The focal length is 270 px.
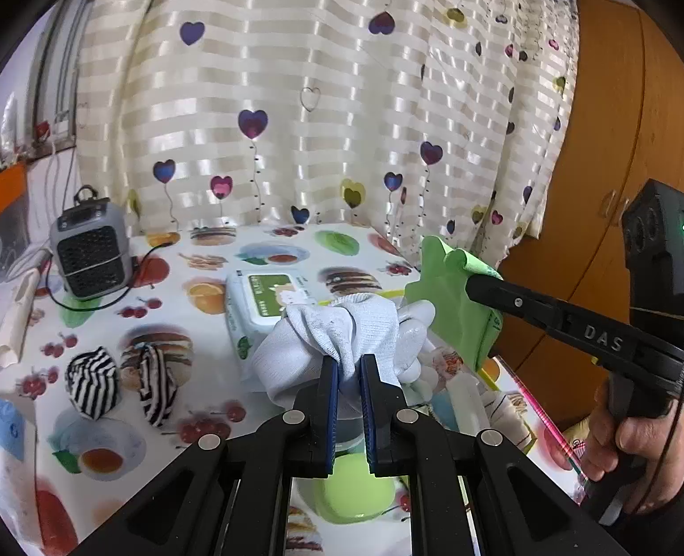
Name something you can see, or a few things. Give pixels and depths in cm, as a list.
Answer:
- white glove [342,333]: 12.0 cm
- green cloth [449,301]: 18.9 cm
- table [205,266]: 39.9 cm

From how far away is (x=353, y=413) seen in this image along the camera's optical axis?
12.8cm

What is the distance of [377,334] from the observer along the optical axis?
0.128m

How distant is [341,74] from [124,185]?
48.7 centimetres

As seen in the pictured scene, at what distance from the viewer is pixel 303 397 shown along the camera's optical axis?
3.69 inches

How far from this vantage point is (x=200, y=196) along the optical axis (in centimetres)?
47.2

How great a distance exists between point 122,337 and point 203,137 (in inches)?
14.95

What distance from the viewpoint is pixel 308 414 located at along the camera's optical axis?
80 millimetres

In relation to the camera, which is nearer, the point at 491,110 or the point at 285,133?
the point at 285,133

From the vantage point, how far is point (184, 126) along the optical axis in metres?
0.385

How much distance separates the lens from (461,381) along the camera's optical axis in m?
0.217

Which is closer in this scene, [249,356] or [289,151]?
[249,356]

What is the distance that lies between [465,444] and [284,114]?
0.570 meters

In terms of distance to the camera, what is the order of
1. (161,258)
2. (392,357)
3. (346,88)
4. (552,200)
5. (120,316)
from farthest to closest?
(552,200) → (346,88) → (161,258) → (120,316) → (392,357)

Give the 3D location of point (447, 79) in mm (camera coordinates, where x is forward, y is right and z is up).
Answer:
(522, 263, 510)

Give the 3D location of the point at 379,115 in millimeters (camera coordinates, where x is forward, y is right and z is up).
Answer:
(517, 81, 356)

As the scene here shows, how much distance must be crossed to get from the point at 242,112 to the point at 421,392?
0.560m

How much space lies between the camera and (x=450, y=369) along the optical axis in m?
0.261
